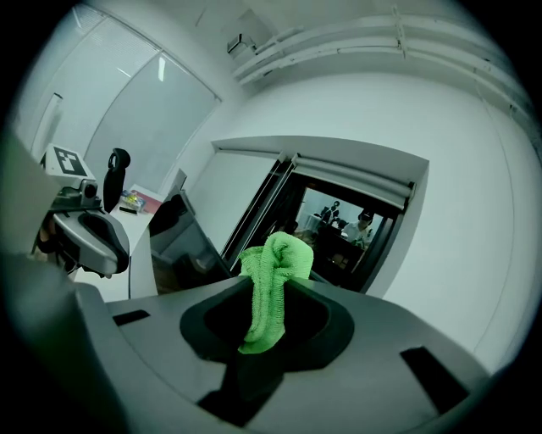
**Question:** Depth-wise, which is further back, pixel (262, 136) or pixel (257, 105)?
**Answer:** pixel (257, 105)

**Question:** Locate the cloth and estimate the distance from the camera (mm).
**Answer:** (271, 284), 89 mm

